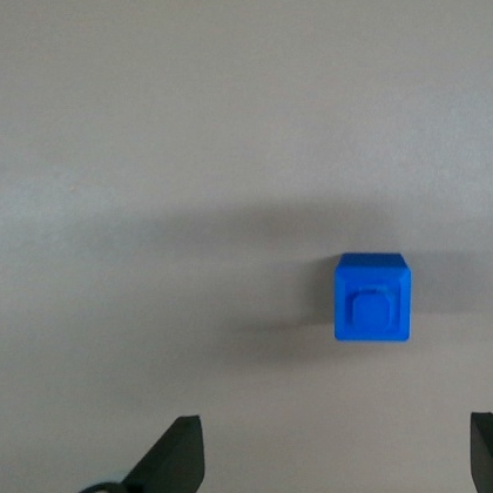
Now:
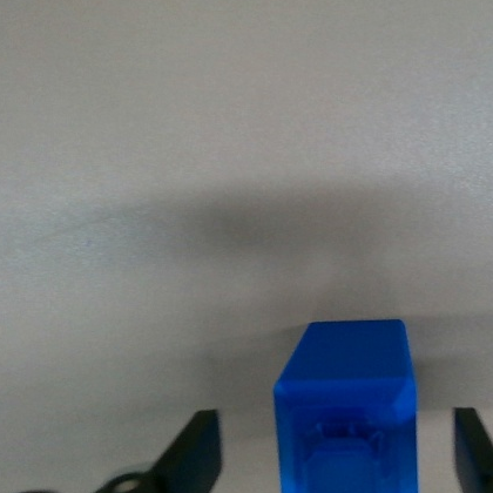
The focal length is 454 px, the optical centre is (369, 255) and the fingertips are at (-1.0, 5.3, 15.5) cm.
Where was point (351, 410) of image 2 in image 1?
[377, 281]
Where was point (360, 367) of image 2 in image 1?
[380, 264]
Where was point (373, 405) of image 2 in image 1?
[389, 279]
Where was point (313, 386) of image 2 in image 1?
[357, 269]
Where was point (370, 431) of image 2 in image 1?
[386, 291]
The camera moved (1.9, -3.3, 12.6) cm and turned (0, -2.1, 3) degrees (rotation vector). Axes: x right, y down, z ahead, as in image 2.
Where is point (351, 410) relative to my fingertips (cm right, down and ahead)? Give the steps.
In image 1: (377, 281)
Lens distortion: small
Corrected for the turn = (377, 281) rotated by (0, 2.1, -3) degrees = (395, 280)
Disparity in y = 280 − 410 = -130 px
Pixels from centre = 280 − 255 = 25 px
Depth = (focal length × move down − pixels from centre × move ahead) ÷ disparity = (454 × (-3.3) − 25 × 12.6) ÷ (-130) = (-1498.2 − 315) ÷ (-130) = -1813.2 ÷ (-130) = 13.9 cm
Right of the camera = (x − centre x) × depth ÷ focal length = (351 − 369) × 13.9 ÷ 454 = -0.6 cm
Down from the camera = (y − centre y) × depth ÷ focal length = (410 − 255) × 13.9 ÷ 454 = 4.7 cm
Offset = (right, down, depth) − fingertips = (-0.6, 4.7, 13.9) − (-1.0, 5.3, 15.5) = (0.4, -0.6, -1.6) cm
Between the fingers? yes
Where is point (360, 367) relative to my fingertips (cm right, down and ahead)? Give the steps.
In image 1: (380, 264)
Lens distortion: small
Corrected for the turn = (380, 264) rotated by (0, 2.1, -3) degrees = (397, 263)
Disparity in y = 263 − 367 = -104 px
Pixels from centre = 263 − 255 = 8 px
Depth = (focal length × move down − pixels from centre × move ahead) ÷ disparity = (454 × (-3.3) − 8 × 12.6) ÷ (-104) = (-1498.2 − 100.8) ÷ (-104) = -1599 ÷ (-104) = 15.4 cm
Right of the camera = (x − centre x) × depth ÷ focal length = (360 − 369) × 15.4 ÷ 454 = -0.3 cm
Down from the camera = (y − centre y) × depth ÷ focal length = (367 − 255) × 15.4 ÷ 454 = 3.8 cm
Offset = (right, down, depth) − fingertips = (-0.3, 3.8, 15.4) − (-1.0, 5.3, 15.5) = (0.7, -1.5, -0.1) cm
Between the fingers? maybe
